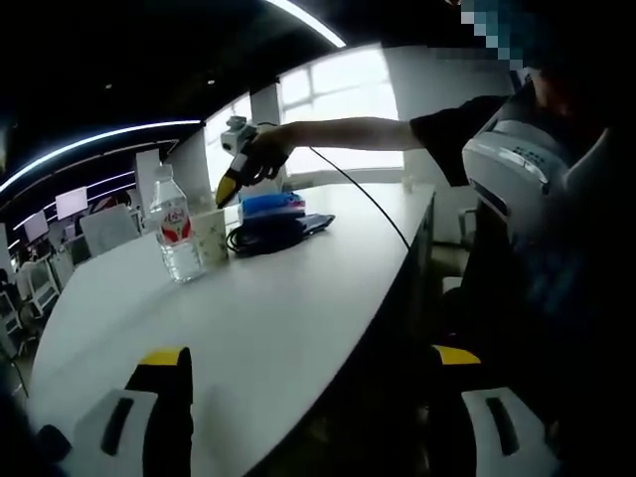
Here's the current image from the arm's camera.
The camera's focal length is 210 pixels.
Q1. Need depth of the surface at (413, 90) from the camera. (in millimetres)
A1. Close to 1679 mm.

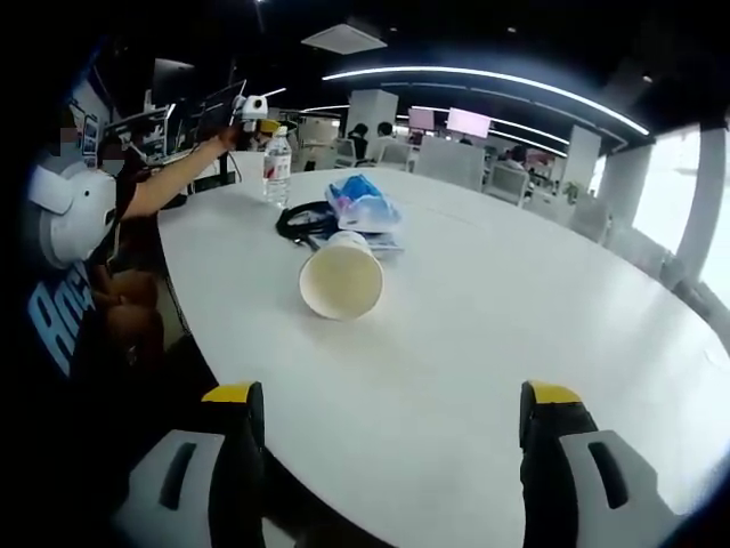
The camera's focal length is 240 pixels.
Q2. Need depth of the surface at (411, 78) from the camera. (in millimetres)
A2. Close to 3693 mm.

